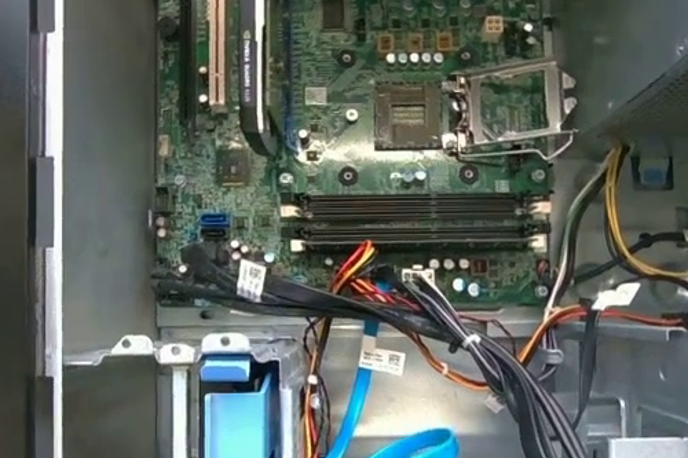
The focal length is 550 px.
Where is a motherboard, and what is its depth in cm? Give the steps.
Position in the image: (354, 98)
Edges: (158, 120), (564, 132)
Apparent span = sqrt((564 - 158)**2 + (132 - 120)**2) = 406 px
True span ~ 24.6 cm
Distance from the camera = focal length * true span / apparent span = 550 * 24.6 / 406 = 33.3 cm
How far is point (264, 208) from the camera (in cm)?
34.0
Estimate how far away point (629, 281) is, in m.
0.342
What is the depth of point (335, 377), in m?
0.349
